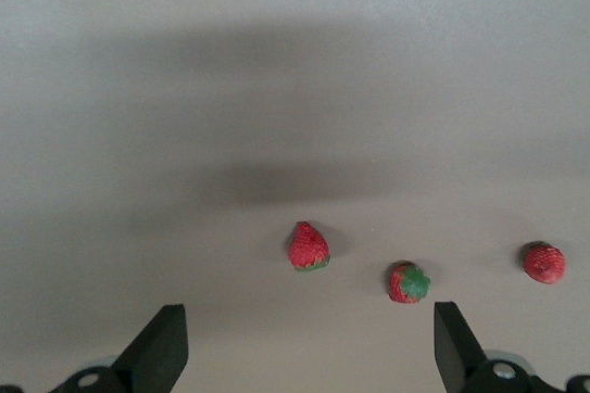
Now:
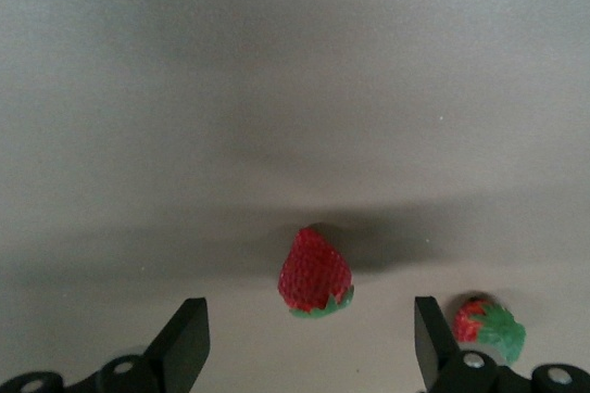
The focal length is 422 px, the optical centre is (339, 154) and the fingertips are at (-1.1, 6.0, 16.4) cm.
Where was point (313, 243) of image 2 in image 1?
[307, 230]
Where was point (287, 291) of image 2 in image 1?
[292, 257]
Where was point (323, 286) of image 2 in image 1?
[312, 255]
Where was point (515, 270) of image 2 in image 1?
[426, 247]
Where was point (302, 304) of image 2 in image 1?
[300, 265]
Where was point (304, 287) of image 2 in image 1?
[302, 255]
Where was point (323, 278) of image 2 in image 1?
[312, 250]
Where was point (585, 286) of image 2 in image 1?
[467, 255]
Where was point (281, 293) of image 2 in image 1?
[289, 259]
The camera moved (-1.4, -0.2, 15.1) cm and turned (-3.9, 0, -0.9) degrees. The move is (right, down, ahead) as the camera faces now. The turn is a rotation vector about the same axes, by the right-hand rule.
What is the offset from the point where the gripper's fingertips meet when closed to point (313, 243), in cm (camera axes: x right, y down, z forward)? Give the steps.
In image 1: (307, 230)
Lens distortion: small
Corrected for the turn = (307, 230) rotated by (3.9, 0, 0.9) degrees = (306, 200)
Parallax in y = 200 − 243 = -43 px
Pixels from centre = 200 − 154 = 46 px
Depth = (focal length × move down − pixels from centre × move ahead) / parallax = (422 × (-0.2) − 46 × 15.1) / (-43) = (-84.4 − 694.6) / (-43) = -779 / (-43) = 18.1 cm
Right of the camera = (x − centre x) × depth / focal length = (313 − 339) × 18.1 / 422 = -1.1 cm
Down from the camera = (y − centre y) × depth / focal length = (243 − 154) × 18.1 / 422 = 3.8 cm
From the fingertips = (right, down, depth) − fingertips = (-1.1, 3.8, 18.1) − (-1.1, 6.0, 16.4) = (0.0, -2.2, 1.7) cm
Would closing now pinch that exact spot? no
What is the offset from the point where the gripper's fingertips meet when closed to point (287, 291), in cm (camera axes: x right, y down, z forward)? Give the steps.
In image 1: (292, 257)
Lens distortion: small
Corrected for the turn = (292, 257) rotated by (3.9, 0, 0.9) degrees = (291, 226)
Parallax in y = 226 − 291 = -65 px
Pixels from centre = 226 − 154 = 72 px
Depth = (focal length × move down − pixels from centre × move ahead) / parallax = (422 × (-0.2) − 72 × 15.1) / (-65) = (-84.4 − 1087.2) / (-65) = -1171.6 / (-65) = 18.0 cm
Right of the camera = (x − centre x) × depth / focal length = (287 − 339) × 18.0 / 422 = -2.2 cm
Down from the camera = (y − centre y) × depth / focal length = (291 − 154) × 18.0 / 422 = 5.8 cm
From the fingertips = (right, down, depth) − fingertips = (-2.2, 5.8, 18.0) − (-1.1, 6.0, 16.4) = (-1.1, -0.2, 1.6) cm
Would closing now pinch that exact spot? no
